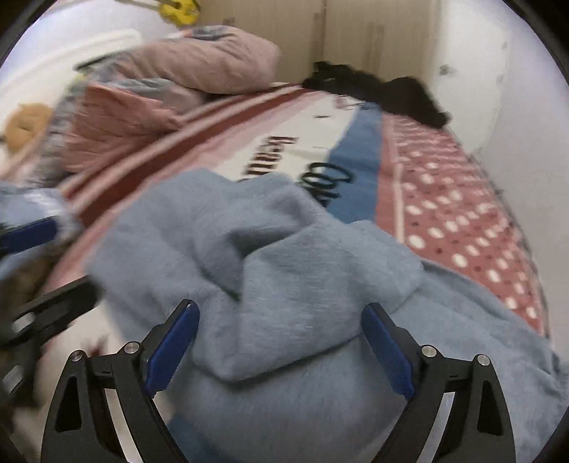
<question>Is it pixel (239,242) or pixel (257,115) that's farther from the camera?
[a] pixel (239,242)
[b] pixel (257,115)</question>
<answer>[b]</answer>
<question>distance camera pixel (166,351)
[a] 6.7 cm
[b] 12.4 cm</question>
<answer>[a]</answer>
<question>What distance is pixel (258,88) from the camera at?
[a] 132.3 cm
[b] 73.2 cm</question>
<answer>[b]</answer>
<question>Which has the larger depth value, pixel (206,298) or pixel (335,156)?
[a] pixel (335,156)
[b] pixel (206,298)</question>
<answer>[a]</answer>
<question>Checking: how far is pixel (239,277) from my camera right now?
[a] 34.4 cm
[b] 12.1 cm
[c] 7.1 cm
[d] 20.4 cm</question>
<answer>[b]</answer>
